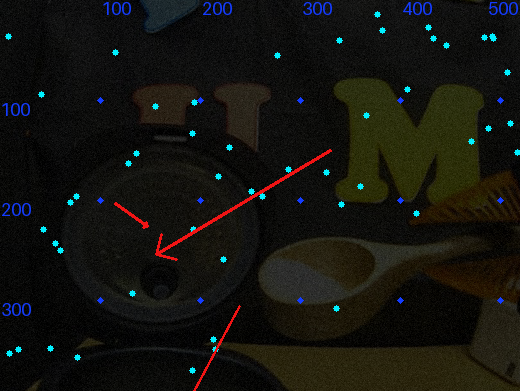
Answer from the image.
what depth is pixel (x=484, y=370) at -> About 662 mm.
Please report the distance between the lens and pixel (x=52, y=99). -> The depth is 883 mm.
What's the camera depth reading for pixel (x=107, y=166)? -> Its depth is about 348 mm.
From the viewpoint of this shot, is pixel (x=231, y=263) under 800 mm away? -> yes
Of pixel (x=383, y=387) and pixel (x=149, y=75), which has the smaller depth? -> Looks like pixel (x=383, y=387).
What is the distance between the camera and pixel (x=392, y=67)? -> Looks like 826 mm.
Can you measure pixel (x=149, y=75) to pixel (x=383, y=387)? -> approx 895 mm
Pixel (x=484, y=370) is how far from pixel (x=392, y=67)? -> Around 722 mm, point to point.
